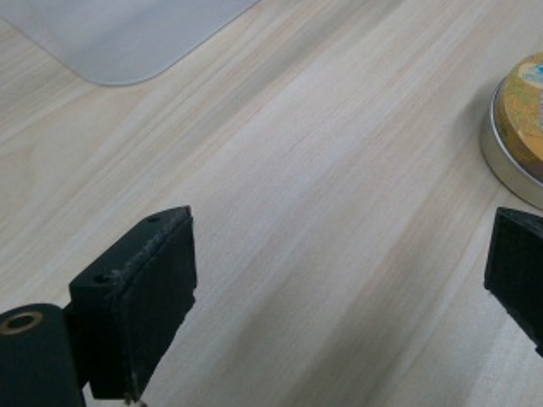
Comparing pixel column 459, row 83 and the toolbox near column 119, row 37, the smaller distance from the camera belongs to pixel column 459, row 83.
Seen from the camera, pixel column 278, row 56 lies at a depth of 18.8 cm.
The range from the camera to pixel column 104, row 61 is 19.3 cm.
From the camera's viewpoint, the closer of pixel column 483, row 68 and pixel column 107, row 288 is pixel column 107, row 288.
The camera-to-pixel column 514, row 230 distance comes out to 8.0 cm.
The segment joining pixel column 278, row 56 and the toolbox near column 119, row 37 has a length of 8.3 cm.
